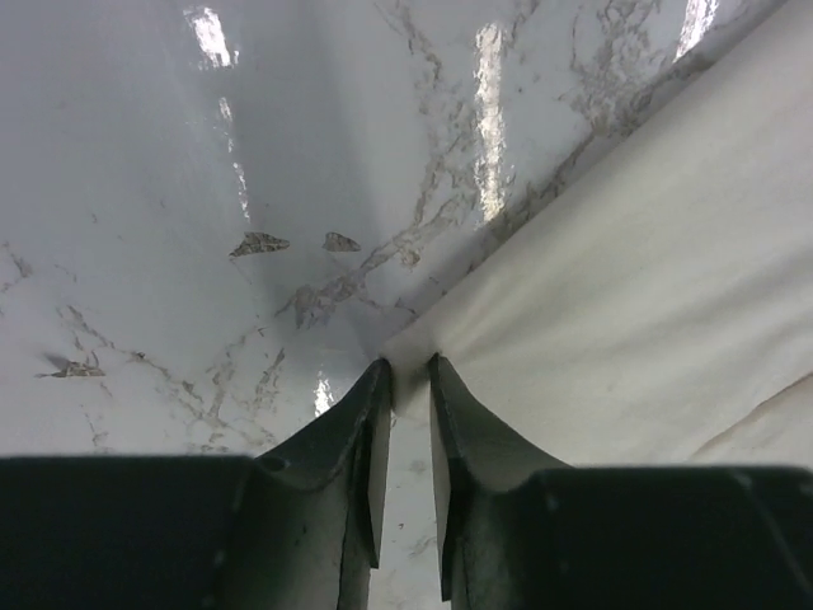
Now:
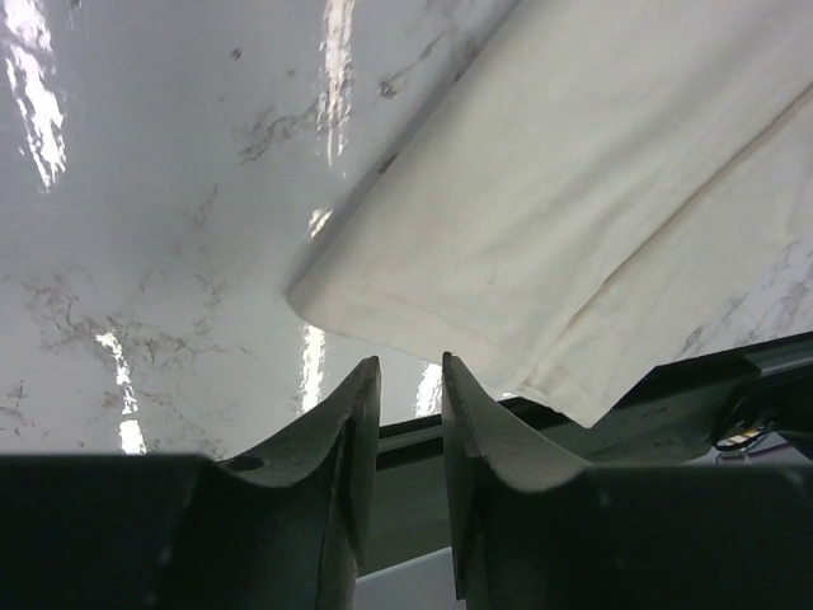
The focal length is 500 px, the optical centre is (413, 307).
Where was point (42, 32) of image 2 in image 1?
hidden
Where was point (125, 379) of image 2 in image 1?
out of view
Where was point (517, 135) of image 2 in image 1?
hidden
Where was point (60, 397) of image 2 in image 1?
out of view
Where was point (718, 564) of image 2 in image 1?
on the gripper
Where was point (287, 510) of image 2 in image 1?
on the gripper
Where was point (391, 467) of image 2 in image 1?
out of view
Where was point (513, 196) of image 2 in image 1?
hidden
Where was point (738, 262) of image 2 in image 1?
out of view
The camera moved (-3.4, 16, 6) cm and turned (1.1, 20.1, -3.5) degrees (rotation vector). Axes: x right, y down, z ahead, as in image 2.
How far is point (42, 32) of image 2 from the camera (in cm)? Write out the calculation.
In image 1: hidden, so can't triangulate
Estimated depth ≈ 11.3 cm
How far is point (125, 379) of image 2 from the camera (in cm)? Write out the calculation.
In image 1: out of view, so can't triangulate
Estimated depth ≈ 17.7 cm
